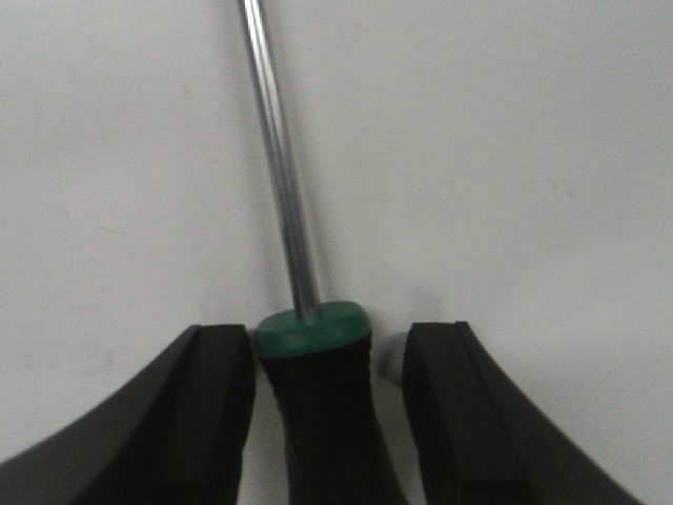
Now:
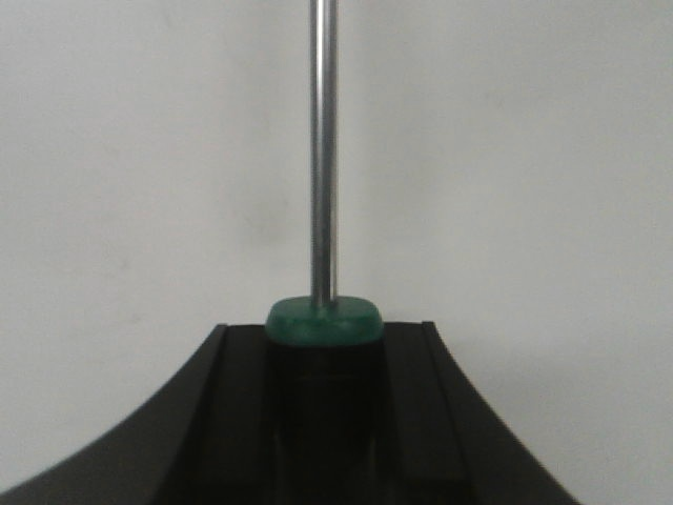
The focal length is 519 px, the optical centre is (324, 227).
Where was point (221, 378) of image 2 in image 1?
on the gripper
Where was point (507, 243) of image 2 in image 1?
[578, 345]
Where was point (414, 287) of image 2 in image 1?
hidden
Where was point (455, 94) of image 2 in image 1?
[522, 153]
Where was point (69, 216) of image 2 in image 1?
[19, 284]
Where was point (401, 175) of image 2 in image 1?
[446, 252]
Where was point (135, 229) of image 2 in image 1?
[101, 305]
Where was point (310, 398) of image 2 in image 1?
moved
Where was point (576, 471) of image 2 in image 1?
out of view
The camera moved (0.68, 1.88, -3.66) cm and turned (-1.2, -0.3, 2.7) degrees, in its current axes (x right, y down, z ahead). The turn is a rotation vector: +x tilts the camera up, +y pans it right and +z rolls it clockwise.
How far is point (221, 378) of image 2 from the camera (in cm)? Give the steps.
Match in image 1: it moves with the camera, so can't triangulate
Estimated depth ≈ 8.8 cm
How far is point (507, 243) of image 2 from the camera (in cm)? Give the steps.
Match in image 1: (578, 345)
Lens distortion: small
Corrected for the turn = (578, 345) rotated by (1.2, 0.3, -2.7) degrees = (585, 322)
Parallax in y = 322 − 243 = 79 px
Pixels from centre = 322 − 227 = 95 px
Depth = (focal length × move down − pixels from centre × move ahead) / parallax = (519 × 1.88 − 95 × (-3.66)) / 79 = (975.72 − (-347.7)) / 79 = 1323.42 / 79 = 16.8 cm
